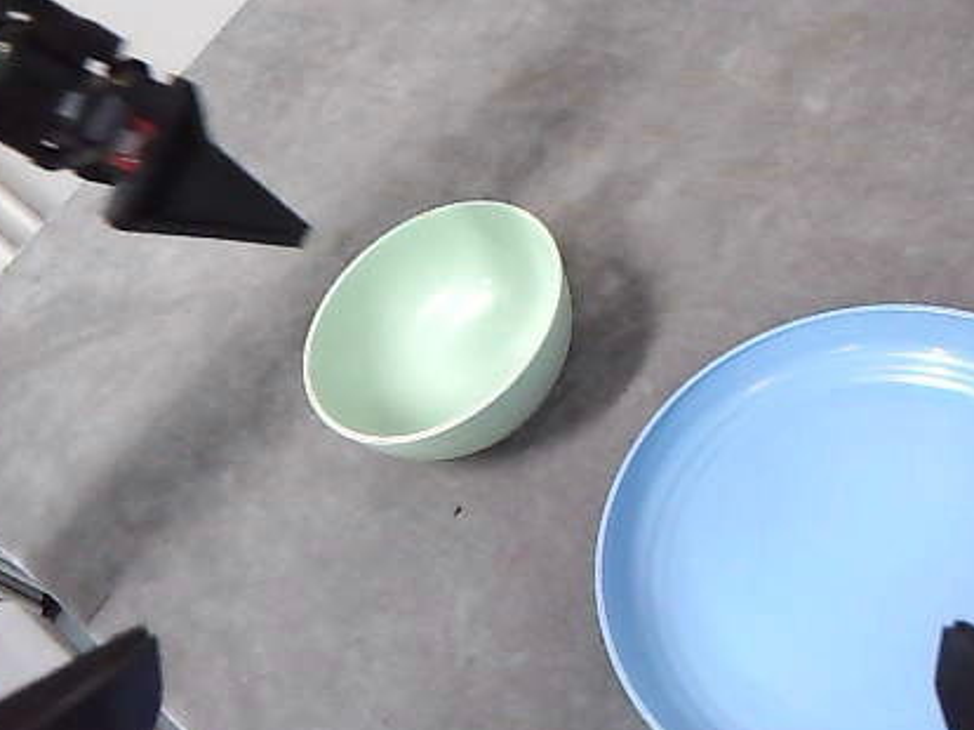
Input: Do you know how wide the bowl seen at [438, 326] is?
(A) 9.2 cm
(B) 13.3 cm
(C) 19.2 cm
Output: B
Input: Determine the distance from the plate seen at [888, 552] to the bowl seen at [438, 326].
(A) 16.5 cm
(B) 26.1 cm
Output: B
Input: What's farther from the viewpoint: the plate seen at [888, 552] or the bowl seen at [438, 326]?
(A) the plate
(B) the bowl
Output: B
